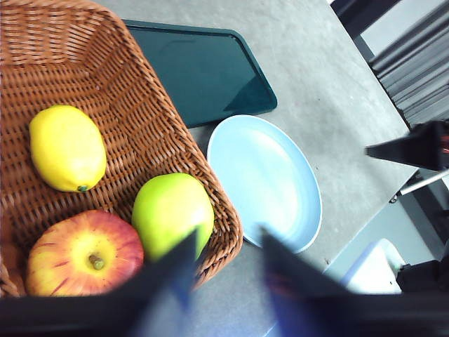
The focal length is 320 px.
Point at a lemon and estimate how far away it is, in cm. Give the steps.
Position in the image: (66, 147)
Endpoints: (65, 105), (71, 191)
Span in the image = √((71 − 65)² + (191 − 105)²) = 86 px
True span ≈ 7.1 cm
Distance = focal length × true span / span in the image = 320 × 7.1 / 86 = 26.4 cm
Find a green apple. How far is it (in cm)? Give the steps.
Position in the image: (172, 215)
Endpoints: (132, 217), (214, 216)
Span in the image = √((214 − 132)² + (217 − 216)²) = 82 px
True span ≈ 6.9 cm
Distance = focal length × true span / span in the image = 320 × 6.9 / 82 = 26.9 cm
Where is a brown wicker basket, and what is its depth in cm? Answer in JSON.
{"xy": [161, 133], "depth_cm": 32.7}
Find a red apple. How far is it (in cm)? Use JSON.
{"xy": [84, 253], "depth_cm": 20.9}
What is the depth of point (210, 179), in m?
0.316
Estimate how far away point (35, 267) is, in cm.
19.1
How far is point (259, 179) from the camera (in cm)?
45.3
